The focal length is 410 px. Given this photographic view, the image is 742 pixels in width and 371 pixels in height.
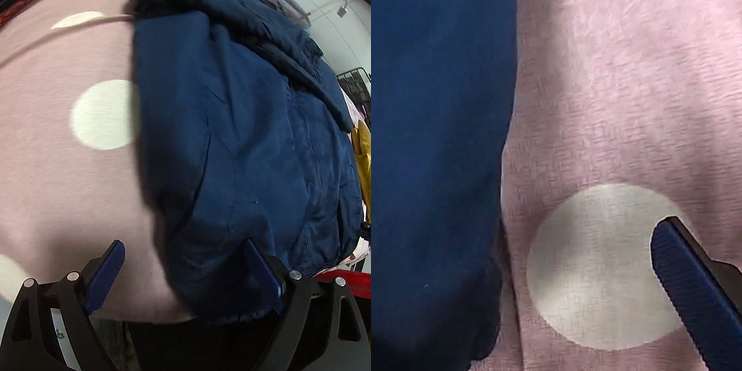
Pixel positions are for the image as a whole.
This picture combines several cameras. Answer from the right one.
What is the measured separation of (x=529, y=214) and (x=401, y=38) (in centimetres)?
7.8

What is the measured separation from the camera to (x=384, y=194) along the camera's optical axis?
100 mm

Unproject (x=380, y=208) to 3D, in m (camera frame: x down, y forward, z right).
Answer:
(0.007, 0.100, -0.046)

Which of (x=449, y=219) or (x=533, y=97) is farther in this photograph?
(x=533, y=97)

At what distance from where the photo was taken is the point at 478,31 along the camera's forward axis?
10.5 centimetres

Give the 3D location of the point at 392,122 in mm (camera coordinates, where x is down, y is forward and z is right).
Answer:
(-16, 99, -43)

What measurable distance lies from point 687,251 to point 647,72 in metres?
0.071

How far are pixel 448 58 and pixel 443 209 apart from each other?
41 mm

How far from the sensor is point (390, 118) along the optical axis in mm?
99

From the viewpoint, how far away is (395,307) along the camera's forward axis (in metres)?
0.106

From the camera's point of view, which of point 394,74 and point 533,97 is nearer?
point 394,74

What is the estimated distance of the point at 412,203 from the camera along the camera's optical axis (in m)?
0.103

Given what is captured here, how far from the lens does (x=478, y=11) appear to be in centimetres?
10.4

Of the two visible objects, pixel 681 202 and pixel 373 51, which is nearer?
pixel 373 51

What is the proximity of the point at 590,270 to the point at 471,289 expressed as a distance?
0.046m

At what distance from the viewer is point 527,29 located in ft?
0.476

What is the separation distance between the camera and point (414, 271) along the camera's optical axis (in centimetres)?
10.7
